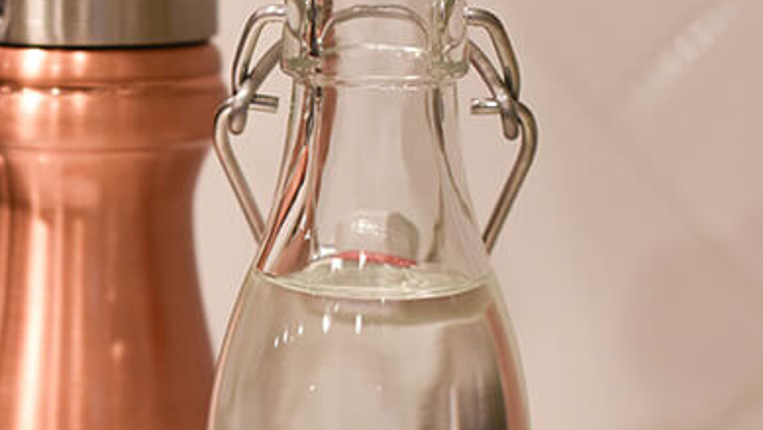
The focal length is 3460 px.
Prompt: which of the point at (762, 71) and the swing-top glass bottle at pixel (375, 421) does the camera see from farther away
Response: The point at (762, 71) is further away.

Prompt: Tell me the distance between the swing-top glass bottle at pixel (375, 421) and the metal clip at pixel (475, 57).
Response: Straight line: 6.2cm.

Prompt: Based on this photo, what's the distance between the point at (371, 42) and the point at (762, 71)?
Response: Just about 19.6cm.

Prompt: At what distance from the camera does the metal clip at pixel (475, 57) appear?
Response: About 55.2cm from the camera.

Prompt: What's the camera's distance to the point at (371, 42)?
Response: 54.3cm from the camera.

